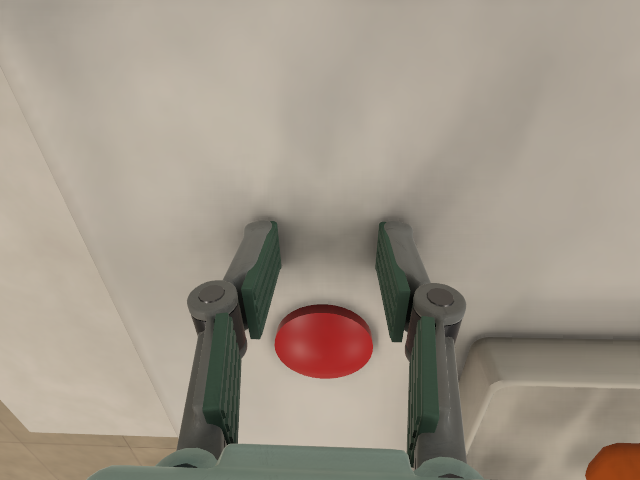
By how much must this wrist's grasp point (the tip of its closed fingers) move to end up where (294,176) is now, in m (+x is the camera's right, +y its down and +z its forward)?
(-0.013, -0.035, -0.004)

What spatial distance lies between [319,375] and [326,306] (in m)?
0.045

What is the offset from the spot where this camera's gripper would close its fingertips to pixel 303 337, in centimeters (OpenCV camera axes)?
(-1.1, 3.9, 3.1)

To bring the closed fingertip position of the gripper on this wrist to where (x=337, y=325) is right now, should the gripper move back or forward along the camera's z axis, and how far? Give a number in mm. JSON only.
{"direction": "forward", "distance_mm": 28}

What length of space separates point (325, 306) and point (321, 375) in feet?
0.148

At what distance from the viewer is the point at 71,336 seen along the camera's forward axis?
49.46 inches

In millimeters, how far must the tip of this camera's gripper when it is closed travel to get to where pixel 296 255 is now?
21

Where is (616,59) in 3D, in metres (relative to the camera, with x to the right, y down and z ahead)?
(0.094, -0.057, 0.106)

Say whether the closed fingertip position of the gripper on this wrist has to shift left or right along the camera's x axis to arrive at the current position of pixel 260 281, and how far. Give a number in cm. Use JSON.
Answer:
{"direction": "left", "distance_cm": 2.3}

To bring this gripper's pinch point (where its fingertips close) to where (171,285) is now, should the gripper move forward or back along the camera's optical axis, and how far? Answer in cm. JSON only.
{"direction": "forward", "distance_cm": 3.0}

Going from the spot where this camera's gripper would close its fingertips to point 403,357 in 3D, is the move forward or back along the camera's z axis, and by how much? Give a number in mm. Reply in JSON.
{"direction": "forward", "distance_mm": 51}

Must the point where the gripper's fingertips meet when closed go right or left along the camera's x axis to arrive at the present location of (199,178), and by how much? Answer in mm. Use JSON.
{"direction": "left", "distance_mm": 51}

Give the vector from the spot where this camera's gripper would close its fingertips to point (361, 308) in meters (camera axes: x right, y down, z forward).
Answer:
(0.018, 0.025, 0.032)

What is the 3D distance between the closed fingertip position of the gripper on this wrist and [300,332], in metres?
0.049

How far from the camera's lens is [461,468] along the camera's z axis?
0.061 m

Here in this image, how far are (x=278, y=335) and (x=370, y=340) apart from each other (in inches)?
1.86

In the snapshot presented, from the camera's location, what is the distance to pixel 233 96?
0.117 metres

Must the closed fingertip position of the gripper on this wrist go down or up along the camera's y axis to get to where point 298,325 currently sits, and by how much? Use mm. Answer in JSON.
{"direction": "down", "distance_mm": 33}

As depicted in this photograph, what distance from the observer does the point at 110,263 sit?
160 millimetres

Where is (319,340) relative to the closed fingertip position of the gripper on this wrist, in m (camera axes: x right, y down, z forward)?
(-0.003, 0.041, 0.031)
